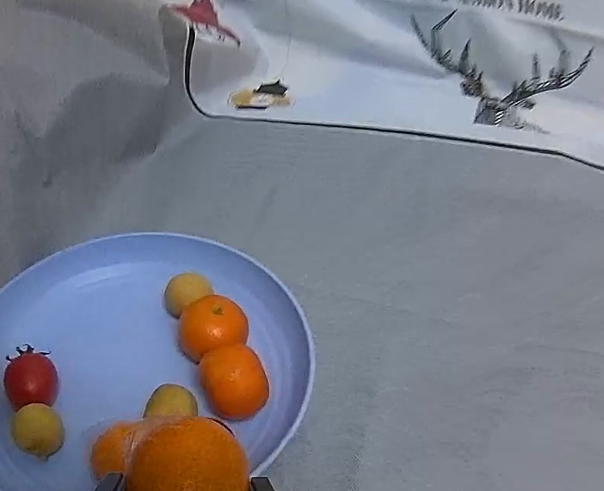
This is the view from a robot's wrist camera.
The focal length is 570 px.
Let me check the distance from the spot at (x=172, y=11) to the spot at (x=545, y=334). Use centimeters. 35.6 cm
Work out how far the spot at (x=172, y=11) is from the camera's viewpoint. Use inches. Close to 16.9 in.
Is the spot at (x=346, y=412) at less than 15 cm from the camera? No.
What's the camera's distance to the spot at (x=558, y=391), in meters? 0.308 m or so.
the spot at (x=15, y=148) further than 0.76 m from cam No.
